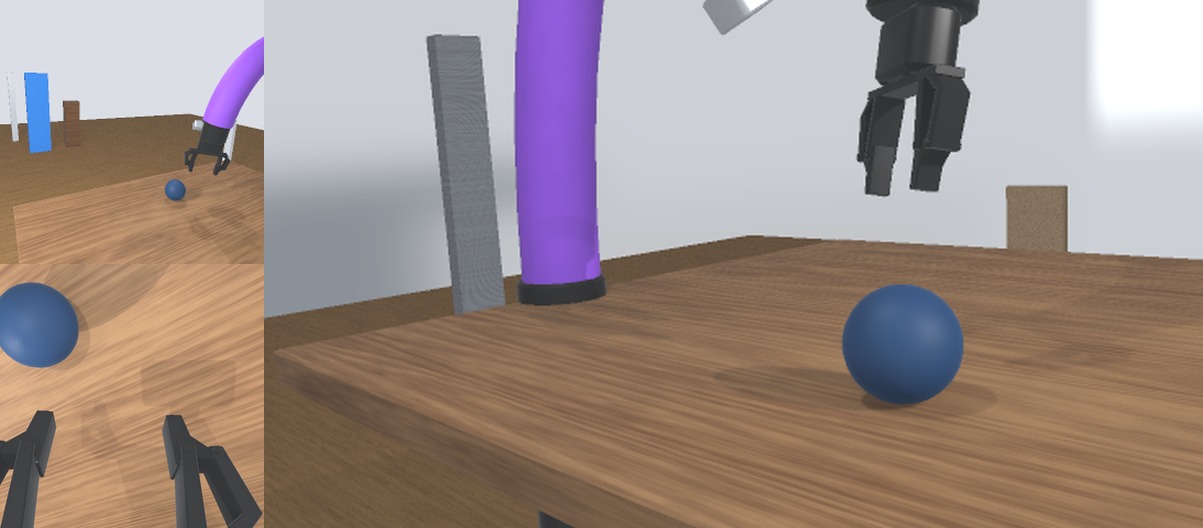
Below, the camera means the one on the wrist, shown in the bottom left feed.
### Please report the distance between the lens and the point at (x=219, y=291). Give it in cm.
20.3 cm

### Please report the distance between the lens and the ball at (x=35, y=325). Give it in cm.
15.8 cm

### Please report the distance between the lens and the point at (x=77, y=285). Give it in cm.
20.2 cm

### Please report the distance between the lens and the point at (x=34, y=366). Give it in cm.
18.3 cm

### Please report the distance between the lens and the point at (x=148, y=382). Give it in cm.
25.0 cm

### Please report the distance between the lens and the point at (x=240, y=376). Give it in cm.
24.3 cm

